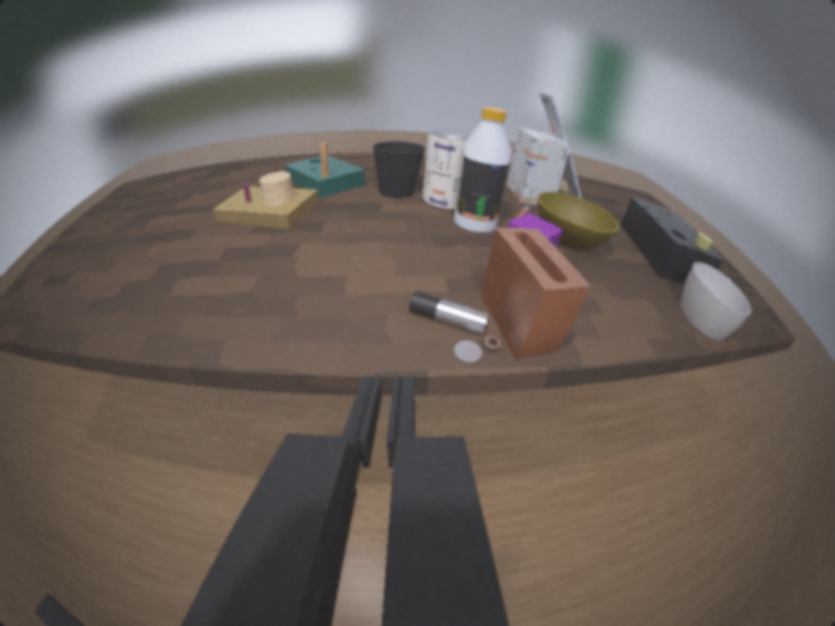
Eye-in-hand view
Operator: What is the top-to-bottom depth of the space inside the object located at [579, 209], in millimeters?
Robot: 39 millimetres
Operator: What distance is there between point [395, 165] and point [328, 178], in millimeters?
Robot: 105 millimetres
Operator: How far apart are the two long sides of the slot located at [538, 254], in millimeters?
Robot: 15 millimetres
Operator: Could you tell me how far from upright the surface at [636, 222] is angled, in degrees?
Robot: 0°
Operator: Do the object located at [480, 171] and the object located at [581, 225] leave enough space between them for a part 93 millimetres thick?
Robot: no
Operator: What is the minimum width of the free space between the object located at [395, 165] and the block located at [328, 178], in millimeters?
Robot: 27 millimetres
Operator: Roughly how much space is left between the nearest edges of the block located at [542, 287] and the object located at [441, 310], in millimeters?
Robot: 11 millimetres
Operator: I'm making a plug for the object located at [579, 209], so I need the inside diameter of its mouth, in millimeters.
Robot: 114 millimetres
